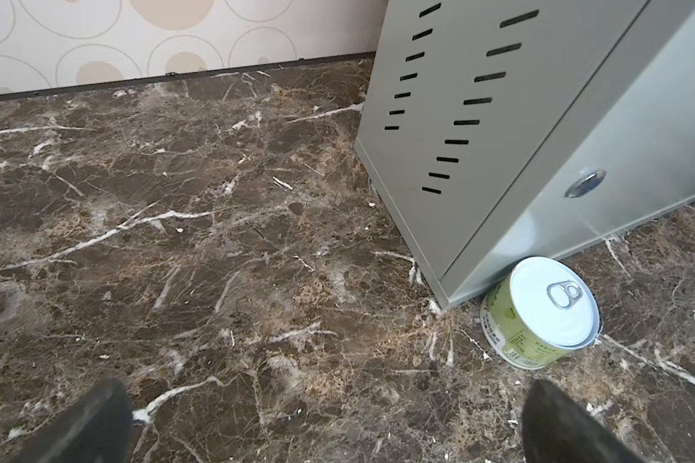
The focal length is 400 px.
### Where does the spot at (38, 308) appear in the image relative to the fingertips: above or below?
above

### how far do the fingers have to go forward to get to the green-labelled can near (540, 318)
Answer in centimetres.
17.9

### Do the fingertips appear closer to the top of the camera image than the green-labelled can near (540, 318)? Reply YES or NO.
NO

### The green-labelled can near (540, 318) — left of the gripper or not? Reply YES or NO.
NO

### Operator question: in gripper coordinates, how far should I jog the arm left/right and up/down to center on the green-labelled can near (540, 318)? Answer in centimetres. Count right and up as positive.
18.0, -15.6

